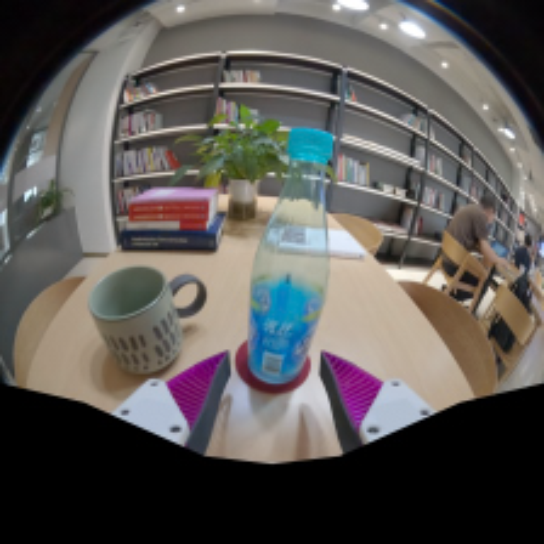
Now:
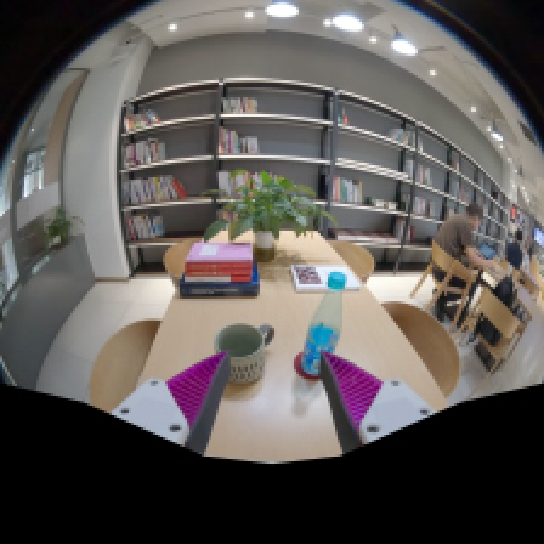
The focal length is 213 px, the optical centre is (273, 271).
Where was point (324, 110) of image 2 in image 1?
[331, 88]
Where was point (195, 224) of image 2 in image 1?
hidden
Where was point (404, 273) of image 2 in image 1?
[409, 267]
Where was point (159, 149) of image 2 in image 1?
[155, 120]
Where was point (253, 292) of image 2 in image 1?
[209, 246]
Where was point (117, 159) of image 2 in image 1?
[113, 130]
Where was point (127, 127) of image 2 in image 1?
[126, 99]
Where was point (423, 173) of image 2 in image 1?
[435, 163]
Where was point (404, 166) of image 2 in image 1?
[415, 153]
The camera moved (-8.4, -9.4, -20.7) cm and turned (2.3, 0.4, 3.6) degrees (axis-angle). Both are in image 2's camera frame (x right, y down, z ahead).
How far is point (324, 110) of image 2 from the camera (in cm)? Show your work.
Match in image 1: (331, 88)
Lens distortion: too large to triangulate
Depth ≈ 170.1 cm
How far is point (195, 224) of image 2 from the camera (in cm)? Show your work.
Match in image 1: hidden, so can't triangulate
Depth ≈ 220.7 cm
